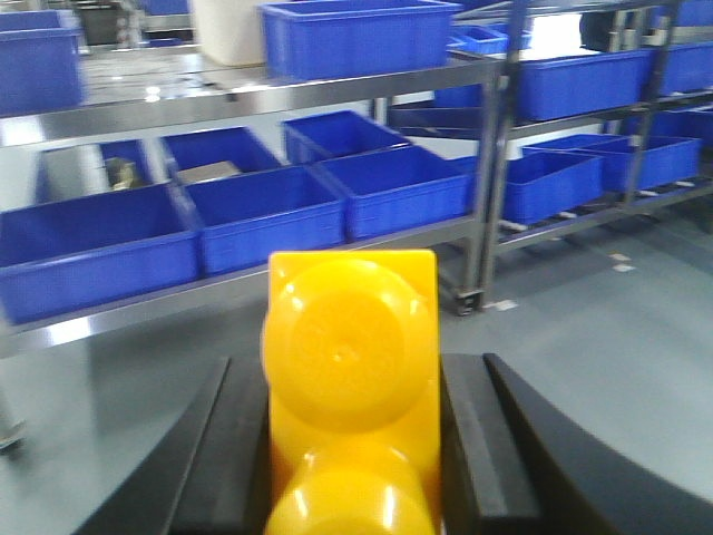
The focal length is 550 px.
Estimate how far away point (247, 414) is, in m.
0.10
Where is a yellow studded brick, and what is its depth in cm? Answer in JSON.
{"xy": [351, 369], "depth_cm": 8.9}
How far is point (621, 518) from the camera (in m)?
0.06
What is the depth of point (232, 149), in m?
2.10
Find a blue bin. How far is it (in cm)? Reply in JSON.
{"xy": [357, 37], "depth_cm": 137.8}
